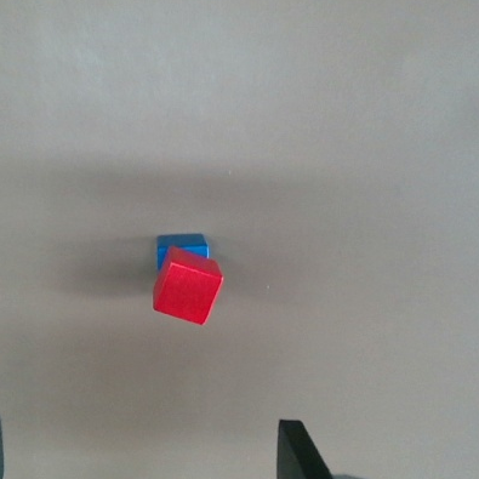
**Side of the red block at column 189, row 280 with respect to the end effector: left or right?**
right

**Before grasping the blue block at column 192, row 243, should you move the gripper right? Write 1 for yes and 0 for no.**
1

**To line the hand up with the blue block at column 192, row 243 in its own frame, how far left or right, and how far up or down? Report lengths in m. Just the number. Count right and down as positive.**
[0.031, -0.038]

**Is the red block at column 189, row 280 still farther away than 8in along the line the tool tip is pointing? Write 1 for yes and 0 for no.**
1

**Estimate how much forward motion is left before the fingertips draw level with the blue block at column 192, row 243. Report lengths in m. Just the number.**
0.313

